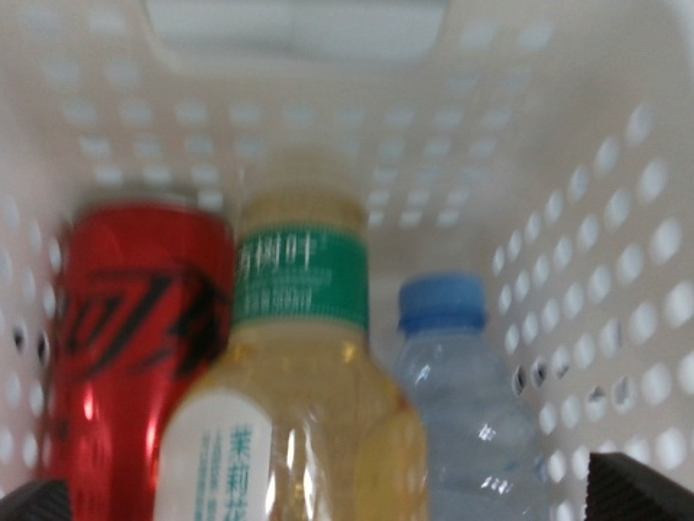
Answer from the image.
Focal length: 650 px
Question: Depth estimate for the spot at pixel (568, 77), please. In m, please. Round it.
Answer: 0.19 meters

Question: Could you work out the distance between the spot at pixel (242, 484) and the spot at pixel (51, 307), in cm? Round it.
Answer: 10 centimeters

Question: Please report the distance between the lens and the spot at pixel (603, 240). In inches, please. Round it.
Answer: 8 inches

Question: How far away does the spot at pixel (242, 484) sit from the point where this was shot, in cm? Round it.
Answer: 17 centimeters

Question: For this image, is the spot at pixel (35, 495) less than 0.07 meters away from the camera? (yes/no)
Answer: No

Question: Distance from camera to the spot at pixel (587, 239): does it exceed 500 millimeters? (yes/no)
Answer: No

